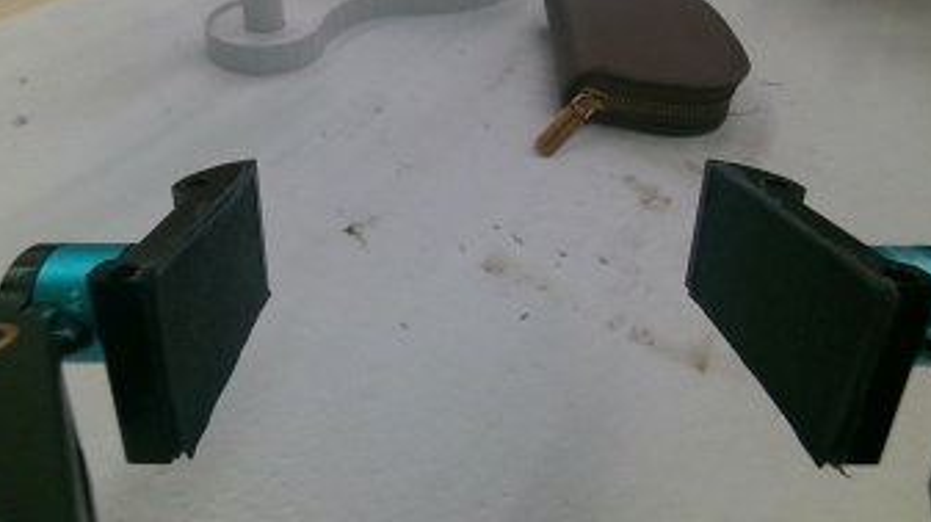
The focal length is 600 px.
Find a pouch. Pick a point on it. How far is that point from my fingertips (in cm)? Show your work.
Where the fingertips would meet: at (476, 230), depth ≈ 11.4 cm
Pouch: at (647, 53), depth ≈ 27.0 cm
Forward = object depth − fingertip depth = 27.0 − 11.4 = 15.6 cm
Right of the fingertips ≈ 9.1 cm
Down from the fingertips ≈ -6.9 cm
Total distance = √(forward² + right² + down²) = √(15.6² + 9.1² + (-6.9)²) = 19.3 cm
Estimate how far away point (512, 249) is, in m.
0.211
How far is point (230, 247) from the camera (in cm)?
8.9
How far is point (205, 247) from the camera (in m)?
0.080
